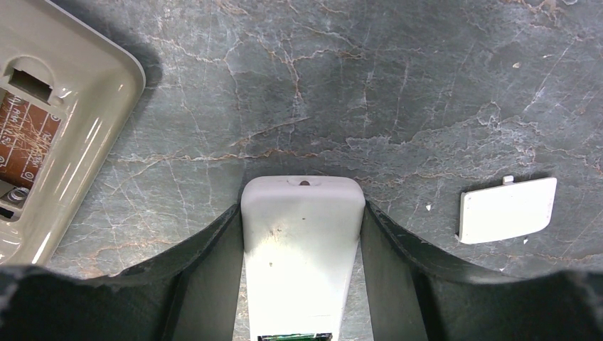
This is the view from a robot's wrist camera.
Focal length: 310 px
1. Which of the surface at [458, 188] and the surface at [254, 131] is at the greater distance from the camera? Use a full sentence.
In terms of distance to the camera, between the surface at [458, 188] and the surface at [254, 131] the larger belongs to the surface at [458, 188].
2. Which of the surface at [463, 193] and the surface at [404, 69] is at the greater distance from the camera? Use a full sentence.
In terms of distance to the camera, between the surface at [463, 193] and the surface at [404, 69] the larger belongs to the surface at [463, 193].
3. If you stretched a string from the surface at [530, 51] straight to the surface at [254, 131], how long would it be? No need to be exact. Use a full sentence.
Taking depth into account, the surface at [530, 51] and the surface at [254, 131] are 12 centimeters apart.
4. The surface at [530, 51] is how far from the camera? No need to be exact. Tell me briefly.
The scene depth at the surface at [530, 51] is 13 centimeters.
